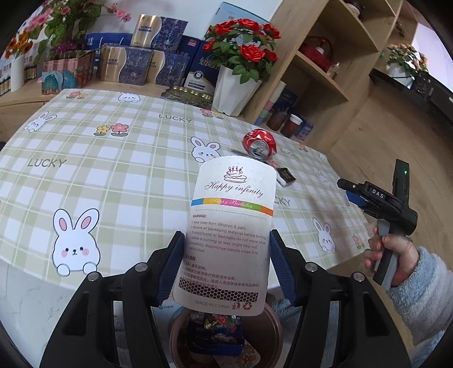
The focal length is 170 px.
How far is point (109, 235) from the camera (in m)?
0.18
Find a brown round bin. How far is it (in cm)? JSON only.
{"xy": [271, 328], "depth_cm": 31.6}
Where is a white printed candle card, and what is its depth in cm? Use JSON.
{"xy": [230, 240], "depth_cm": 10.7}
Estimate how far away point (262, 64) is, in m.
0.50
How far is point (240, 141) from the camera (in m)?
0.49
